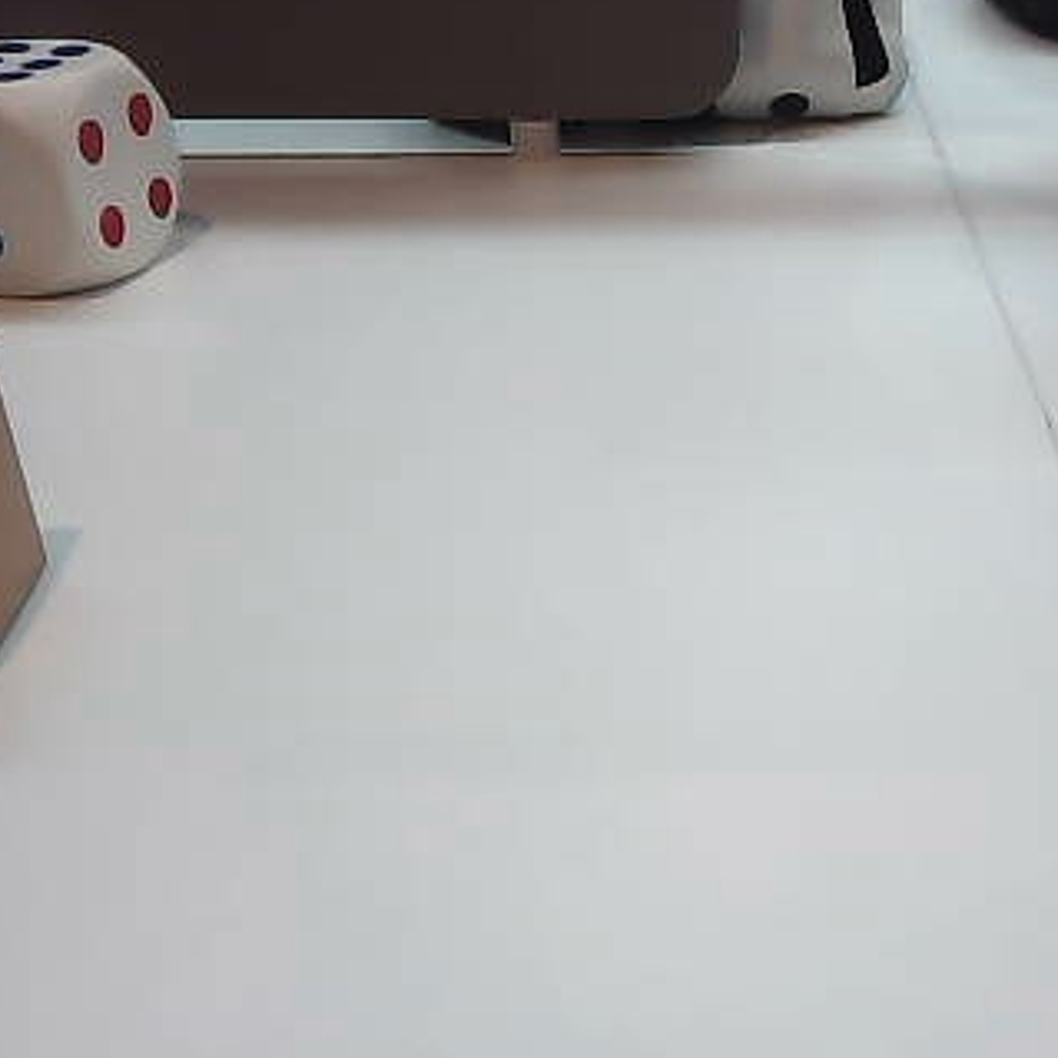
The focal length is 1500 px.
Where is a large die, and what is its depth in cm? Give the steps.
Pixel: (31, 164)
Edge pixels: (28, 38), (28, 293)
Size in the image = 293 - 38 = 255 px
Physical size: about 10.1 cm
Depth = focal length * physical size / size in the image = 1500 * 10.1 / 255 = 59.4 cm
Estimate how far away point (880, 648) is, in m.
0.382
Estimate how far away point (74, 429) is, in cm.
48.8
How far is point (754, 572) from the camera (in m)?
0.413
